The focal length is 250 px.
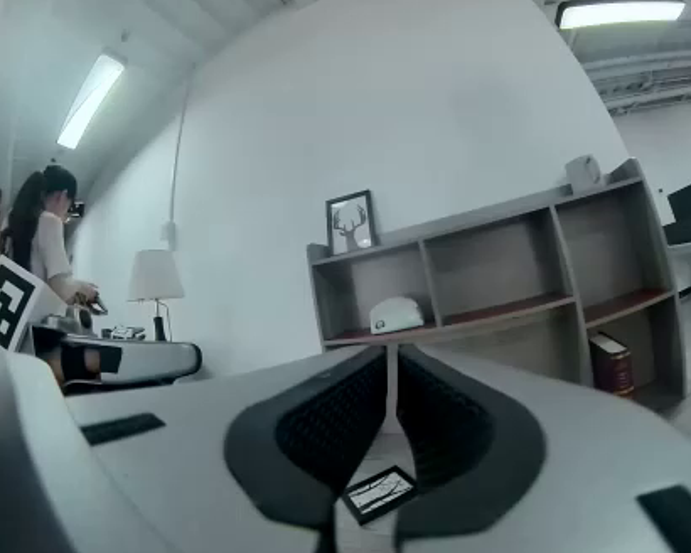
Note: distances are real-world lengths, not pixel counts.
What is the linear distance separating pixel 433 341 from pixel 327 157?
2.278ft

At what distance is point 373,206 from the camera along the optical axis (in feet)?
2.50

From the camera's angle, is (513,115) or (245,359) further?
(245,359)

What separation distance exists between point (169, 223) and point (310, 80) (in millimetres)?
1084

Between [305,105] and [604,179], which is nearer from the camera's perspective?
[604,179]

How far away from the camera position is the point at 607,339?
0.38 metres

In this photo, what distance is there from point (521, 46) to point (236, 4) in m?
1.75

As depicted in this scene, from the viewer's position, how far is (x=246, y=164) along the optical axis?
1.05m

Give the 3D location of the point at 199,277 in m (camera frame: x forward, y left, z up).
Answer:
(1.197, 0.698, -0.024)

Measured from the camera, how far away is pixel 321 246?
768 mm

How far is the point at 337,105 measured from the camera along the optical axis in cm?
82.4

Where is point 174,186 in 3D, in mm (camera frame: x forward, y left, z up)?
(1359, 1034, 480)

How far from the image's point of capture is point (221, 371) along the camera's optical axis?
1.14 m

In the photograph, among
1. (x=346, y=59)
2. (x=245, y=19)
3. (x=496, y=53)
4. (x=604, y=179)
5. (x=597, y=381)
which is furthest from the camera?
(x=245, y=19)

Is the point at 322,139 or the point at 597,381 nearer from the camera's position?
the point at 597,381

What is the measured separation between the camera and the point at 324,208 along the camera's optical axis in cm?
84.9

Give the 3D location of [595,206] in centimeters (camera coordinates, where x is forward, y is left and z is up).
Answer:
(45.0, -64.5, 15.3)

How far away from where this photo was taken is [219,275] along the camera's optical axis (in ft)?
3.67

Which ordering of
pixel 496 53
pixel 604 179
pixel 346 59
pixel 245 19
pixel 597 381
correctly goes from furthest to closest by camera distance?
pixel 245 19, pixel 346 59, pixel 496 53, pixel 604 179, pixel 597 381

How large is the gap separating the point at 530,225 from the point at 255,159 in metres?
1.07

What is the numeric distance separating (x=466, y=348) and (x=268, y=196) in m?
0.87

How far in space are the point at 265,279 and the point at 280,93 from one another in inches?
32.02

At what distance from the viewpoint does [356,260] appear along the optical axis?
2.393 ft
